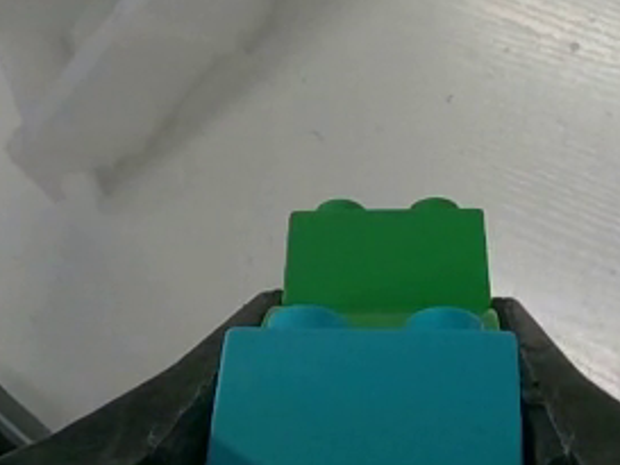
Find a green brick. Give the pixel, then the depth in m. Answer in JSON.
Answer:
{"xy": [387, 259], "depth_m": 0.137}

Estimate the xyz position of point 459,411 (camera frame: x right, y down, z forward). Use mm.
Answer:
(15, 18, 91)

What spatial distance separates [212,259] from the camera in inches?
19.41

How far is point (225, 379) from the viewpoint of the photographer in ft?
0.342

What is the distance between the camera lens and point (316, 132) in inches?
17.72

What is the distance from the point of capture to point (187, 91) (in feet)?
1.652

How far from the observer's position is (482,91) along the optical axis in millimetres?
390

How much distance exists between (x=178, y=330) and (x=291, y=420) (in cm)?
42.2

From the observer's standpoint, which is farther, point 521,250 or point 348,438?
point 521,250

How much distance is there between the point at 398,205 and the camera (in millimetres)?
416

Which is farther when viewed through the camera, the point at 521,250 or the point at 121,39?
the point at 121,39

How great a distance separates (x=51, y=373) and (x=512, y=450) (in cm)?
52.3

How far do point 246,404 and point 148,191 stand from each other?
17.38 inches

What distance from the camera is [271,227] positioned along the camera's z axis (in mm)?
467

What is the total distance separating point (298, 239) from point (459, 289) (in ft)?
0.088

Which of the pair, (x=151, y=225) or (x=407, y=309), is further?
(x=151, y=225)

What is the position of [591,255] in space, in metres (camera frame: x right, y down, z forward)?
(0.115, 0.009, 0.355)

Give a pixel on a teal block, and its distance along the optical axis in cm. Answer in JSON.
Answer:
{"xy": [364, 459], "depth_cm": 9.0}

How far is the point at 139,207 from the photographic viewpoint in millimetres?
533
